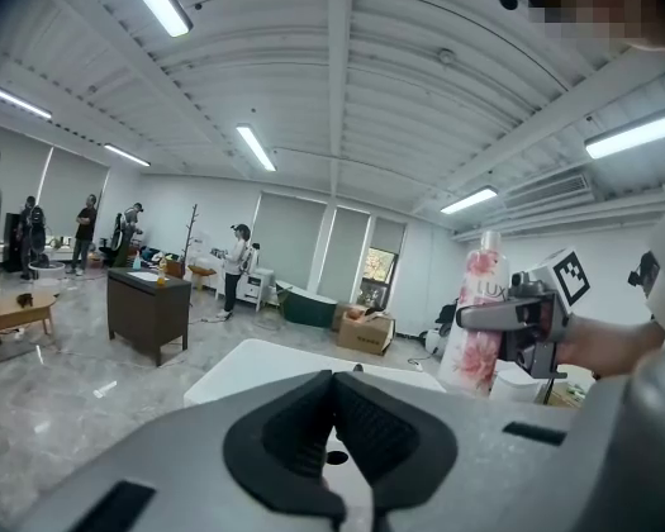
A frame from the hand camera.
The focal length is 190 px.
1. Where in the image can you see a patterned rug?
Patterned rug not found.
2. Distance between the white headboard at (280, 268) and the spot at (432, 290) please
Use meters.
White headboard not visible.
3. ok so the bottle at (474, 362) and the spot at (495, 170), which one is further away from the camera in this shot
spot at (495, 170)
